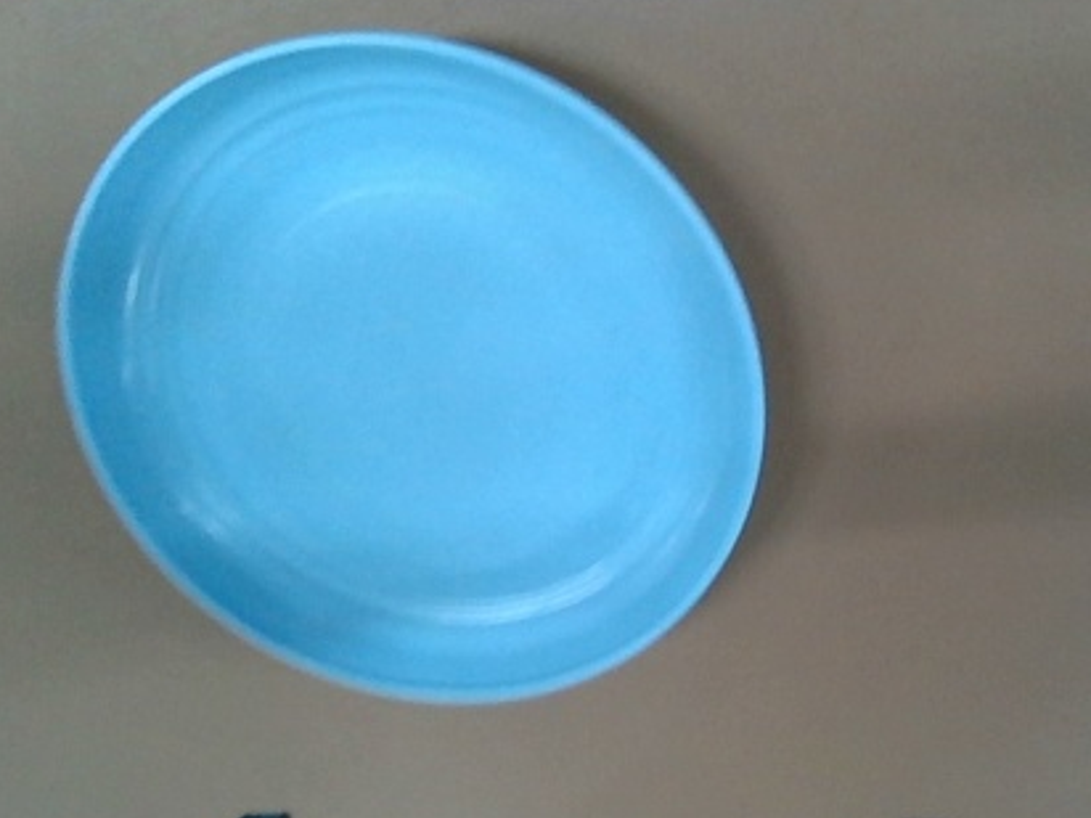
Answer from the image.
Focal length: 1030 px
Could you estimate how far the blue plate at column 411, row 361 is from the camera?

It's 30.2 cm away.

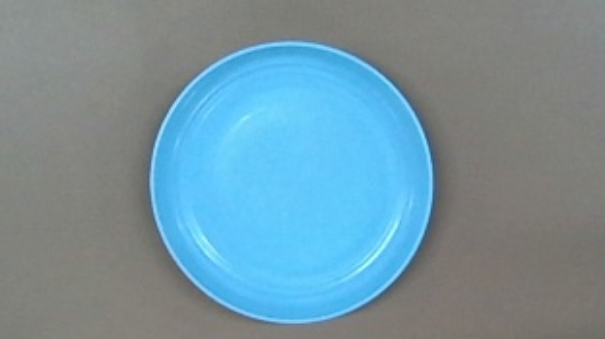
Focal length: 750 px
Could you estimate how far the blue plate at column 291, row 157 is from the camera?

It's 54.3 cm away.

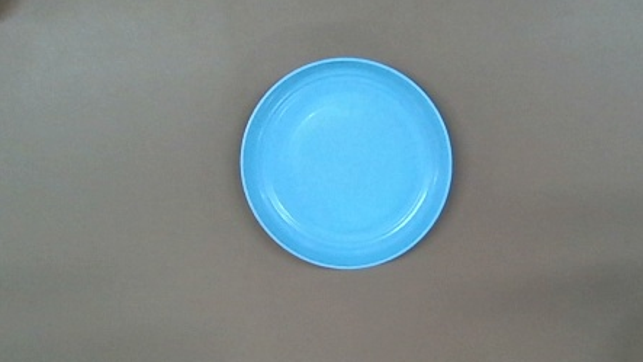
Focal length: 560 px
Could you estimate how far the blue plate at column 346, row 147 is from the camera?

It's 54.4 cm away.

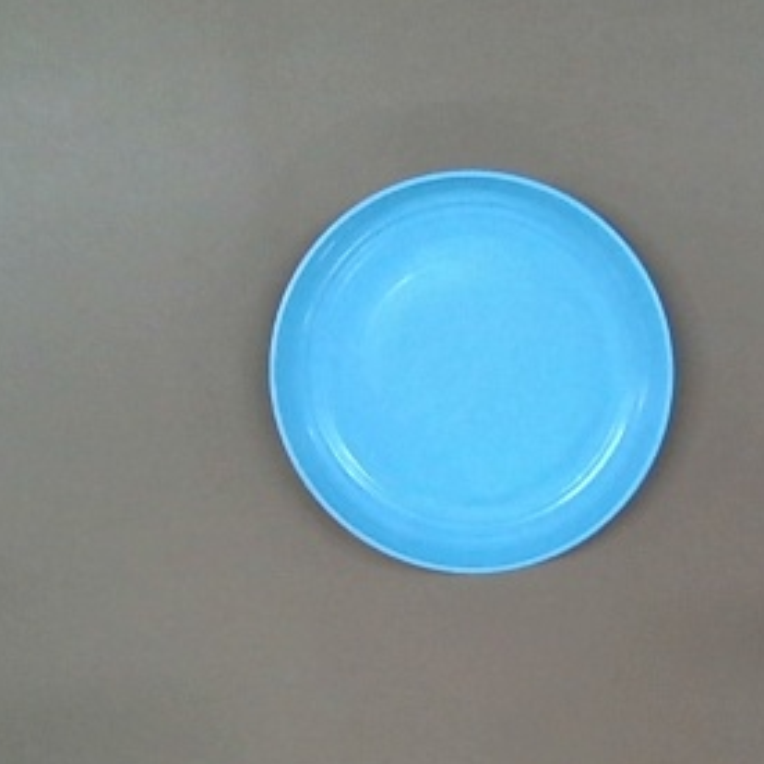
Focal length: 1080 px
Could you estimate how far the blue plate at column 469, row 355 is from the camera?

It's 54.6 cm away.

